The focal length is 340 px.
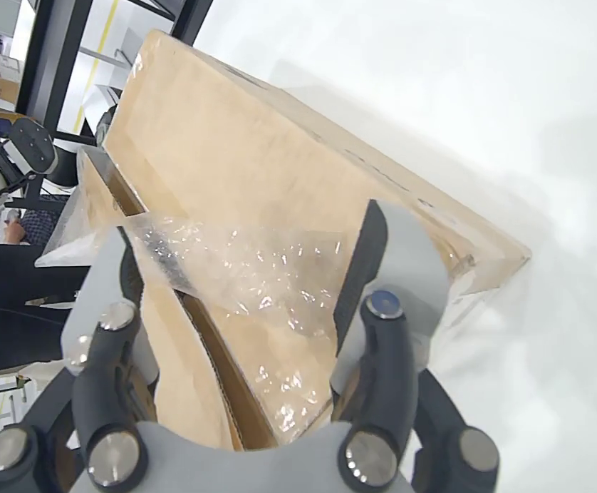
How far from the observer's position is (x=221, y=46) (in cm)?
46.2

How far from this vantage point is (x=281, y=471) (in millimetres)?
59

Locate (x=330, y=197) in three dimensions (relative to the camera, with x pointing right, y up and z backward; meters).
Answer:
(0.012, 0.019, -0.149)

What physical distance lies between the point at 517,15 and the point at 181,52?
24.6 centimetres

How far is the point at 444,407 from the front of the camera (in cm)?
8.3

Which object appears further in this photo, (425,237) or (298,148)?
(298,148)

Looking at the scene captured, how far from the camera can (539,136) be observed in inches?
9.39

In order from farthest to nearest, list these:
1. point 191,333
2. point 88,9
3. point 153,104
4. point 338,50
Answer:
point 88,9 > point 338,50 > point 153,104 > point 191,333

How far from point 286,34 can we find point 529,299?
35.5 cm

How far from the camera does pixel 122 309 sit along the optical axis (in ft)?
0.277

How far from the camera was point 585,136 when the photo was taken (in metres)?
0.223

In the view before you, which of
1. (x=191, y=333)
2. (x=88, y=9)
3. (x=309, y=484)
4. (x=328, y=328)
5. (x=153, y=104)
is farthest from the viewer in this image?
(x=88, y=9)

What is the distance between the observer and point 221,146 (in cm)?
19.2

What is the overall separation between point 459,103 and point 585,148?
8.7 centimetres

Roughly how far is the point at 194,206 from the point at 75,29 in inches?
19.99

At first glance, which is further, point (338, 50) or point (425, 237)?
point (338, 50)

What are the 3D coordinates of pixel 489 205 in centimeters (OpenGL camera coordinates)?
(13.6, 2.8, -26.1)

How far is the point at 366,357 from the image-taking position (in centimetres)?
8.0

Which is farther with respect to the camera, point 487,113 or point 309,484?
point 487,113

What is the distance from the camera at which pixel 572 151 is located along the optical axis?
228mm

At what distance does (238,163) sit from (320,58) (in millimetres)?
235

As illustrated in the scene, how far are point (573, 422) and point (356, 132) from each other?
0.262 metres

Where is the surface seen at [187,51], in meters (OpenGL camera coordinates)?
(-0.079, 0.134, -0.220)
